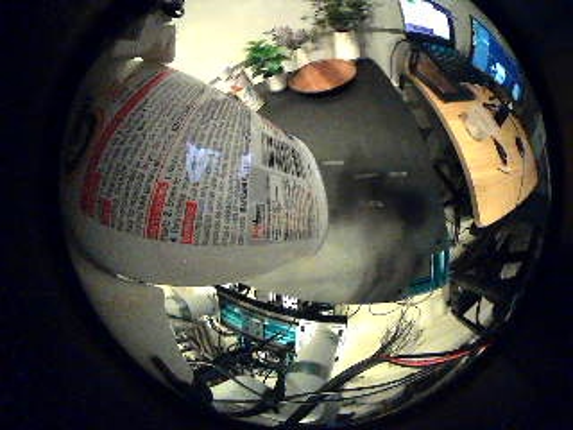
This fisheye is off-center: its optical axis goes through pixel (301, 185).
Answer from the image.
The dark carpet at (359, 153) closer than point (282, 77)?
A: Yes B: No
A
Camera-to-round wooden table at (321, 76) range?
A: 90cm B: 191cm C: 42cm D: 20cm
C
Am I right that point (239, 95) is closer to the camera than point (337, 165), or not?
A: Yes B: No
B
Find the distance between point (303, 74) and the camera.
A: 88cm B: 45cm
B
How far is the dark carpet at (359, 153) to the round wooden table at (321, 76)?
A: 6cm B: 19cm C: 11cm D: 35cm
D
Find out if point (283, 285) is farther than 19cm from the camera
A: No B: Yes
B
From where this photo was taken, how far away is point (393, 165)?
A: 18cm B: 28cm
B
